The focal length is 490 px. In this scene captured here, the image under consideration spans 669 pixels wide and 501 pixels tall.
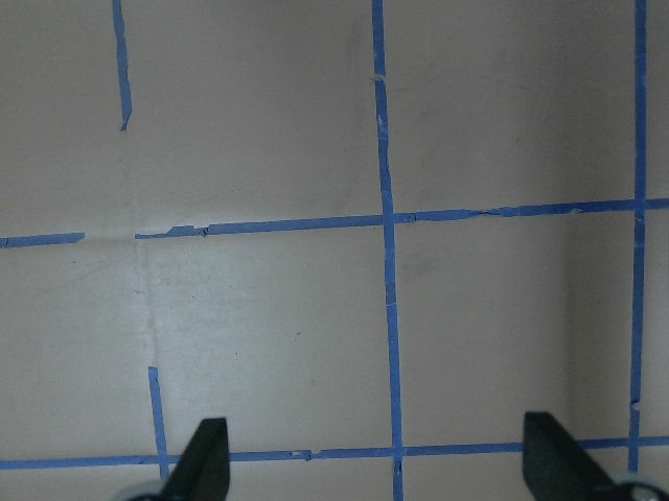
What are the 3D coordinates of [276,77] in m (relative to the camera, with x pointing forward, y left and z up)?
(0.428, 0.052, 0.154)

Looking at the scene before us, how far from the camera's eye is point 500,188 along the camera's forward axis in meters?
0.431

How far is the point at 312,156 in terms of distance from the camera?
0.435 m

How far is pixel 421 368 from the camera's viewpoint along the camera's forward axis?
453 mm

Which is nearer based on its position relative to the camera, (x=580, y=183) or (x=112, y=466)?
(x=580, y=183)

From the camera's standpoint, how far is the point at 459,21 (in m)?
0.416

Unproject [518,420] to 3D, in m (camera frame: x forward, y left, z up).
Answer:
(0.454, -0.171, -0.158)

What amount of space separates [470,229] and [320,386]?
0.203 meters

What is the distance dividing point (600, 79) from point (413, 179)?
0.180 metres

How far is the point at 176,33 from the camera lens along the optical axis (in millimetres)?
427

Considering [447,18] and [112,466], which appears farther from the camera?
[112,466]

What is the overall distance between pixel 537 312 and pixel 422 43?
0.261 meters

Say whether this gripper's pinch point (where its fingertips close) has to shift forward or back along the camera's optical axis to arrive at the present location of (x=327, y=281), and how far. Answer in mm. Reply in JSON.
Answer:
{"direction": "forward", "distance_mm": 287}

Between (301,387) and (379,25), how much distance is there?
335 mm

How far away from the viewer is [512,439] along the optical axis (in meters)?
0.456

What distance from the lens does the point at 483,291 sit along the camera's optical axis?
442 millimetres

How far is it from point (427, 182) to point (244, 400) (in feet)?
0.877

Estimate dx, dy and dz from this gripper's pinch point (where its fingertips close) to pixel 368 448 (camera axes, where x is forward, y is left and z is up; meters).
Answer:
(0.304, -0.019, -0.131)

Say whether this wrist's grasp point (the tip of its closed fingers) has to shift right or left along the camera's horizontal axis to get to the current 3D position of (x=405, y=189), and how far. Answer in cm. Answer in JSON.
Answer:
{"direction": "right", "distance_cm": 5.0}

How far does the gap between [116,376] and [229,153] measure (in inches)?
9.44

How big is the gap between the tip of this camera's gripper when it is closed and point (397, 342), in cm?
29.6

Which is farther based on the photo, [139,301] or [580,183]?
[139,301]

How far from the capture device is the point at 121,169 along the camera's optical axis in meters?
0.443

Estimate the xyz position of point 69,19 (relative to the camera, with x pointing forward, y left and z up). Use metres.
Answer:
(0.429, 0.237, 0.207)

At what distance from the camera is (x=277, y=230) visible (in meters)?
0.444
